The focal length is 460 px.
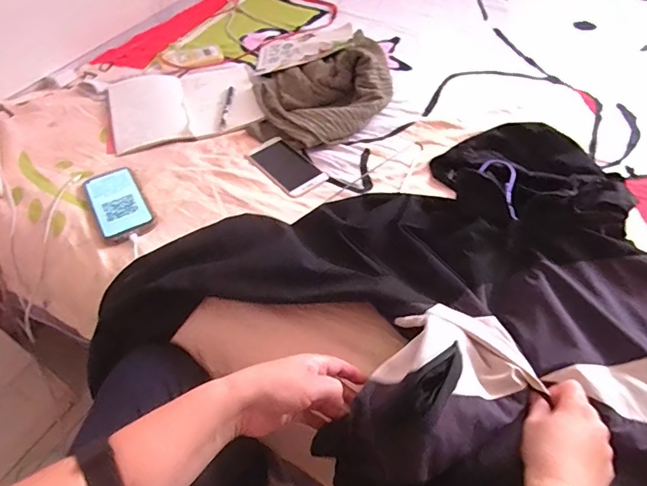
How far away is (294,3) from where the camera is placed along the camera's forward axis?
1134mm

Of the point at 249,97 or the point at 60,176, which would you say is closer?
the point at 60,176

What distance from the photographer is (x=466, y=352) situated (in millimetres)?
473

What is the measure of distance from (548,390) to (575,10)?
951mm

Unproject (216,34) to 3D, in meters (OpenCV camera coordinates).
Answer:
(-0.246, -0.479, 1.062)

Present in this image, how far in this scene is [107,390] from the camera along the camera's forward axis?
56.4 cm

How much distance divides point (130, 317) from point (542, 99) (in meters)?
0.78

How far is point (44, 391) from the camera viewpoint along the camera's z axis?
2.904 ft

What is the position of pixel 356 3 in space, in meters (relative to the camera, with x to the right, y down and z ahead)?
(0.081, -0.583, 1.118)

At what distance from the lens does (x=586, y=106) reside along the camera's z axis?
2.645 ft

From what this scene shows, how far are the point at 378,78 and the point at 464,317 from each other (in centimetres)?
49.6

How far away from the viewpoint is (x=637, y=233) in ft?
1.97

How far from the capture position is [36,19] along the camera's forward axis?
3.135 feet

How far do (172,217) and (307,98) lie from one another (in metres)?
0.33

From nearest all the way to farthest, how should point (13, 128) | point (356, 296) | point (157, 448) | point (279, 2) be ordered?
point (157, 448), point (356, 296), point (13, 128), point (279, 2)

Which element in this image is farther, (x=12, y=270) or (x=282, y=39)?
(x=282, y=39)

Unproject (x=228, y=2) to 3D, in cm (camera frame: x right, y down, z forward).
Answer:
(-23.8, -60.2, 115.4)

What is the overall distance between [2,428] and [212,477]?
47.3 centimetres

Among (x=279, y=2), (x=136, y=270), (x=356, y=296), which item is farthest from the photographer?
(x=279, y=2)

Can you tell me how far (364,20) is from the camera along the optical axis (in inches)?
40.93

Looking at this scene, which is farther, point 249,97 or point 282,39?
point 282,39

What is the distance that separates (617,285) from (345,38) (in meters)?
0.69

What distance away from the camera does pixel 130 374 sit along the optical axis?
1.898ft
